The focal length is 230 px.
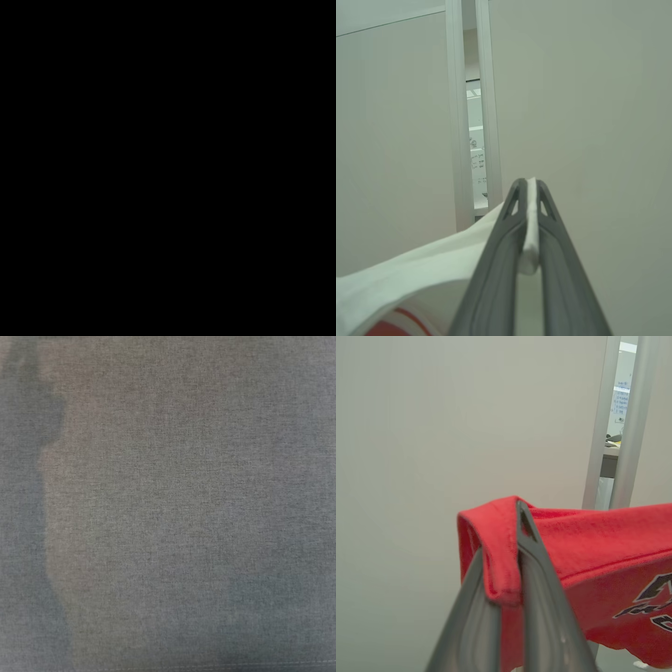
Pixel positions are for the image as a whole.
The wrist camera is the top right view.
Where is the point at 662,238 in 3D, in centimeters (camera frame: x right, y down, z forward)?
(29.8, 13.3, 40.5)

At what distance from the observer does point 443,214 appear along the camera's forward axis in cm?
50.1

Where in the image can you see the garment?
(410, 275)

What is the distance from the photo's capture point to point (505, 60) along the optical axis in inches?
20.56

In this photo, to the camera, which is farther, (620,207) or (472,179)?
(472,179)

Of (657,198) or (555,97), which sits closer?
(657,198)

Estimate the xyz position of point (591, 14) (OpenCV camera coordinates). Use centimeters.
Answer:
(19.8, -34.9, 49.8)

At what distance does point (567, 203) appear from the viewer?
1.479ft

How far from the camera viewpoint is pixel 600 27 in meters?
0.489

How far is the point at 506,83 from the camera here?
0.515m

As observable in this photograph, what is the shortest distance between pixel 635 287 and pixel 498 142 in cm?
38.7

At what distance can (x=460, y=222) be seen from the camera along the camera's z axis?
0.493 m

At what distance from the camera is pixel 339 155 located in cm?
57.1

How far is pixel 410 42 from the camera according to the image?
0.586 metres

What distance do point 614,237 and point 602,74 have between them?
0.338 metres

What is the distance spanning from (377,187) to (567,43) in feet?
1.760

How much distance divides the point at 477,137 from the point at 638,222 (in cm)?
37.0
